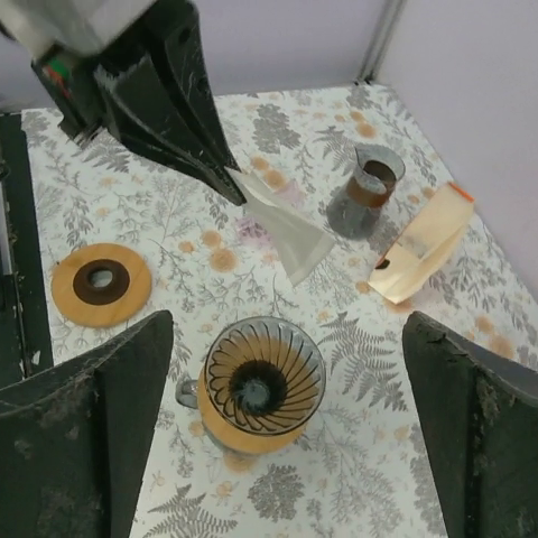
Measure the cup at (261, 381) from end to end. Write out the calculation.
Actual size: about 13.3 cm
Endpoints: (212, 439), (304, 332)
Size in the image = sqrt((304 - 212)^2 + (439 - 332)^2) = 141 px
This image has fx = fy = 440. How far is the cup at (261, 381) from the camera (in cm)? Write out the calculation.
Distance = focal length * actual size / size in the image = 440 * 13.3 / 141 = 41.5 cm
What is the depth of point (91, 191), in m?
0.647
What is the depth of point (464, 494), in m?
0.099
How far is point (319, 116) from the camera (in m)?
0.841
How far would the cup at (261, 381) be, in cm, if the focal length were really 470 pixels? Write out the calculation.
Distance = focal length * actual size / size in the image = 470 * 13.3 / 141 = 44.3 cm
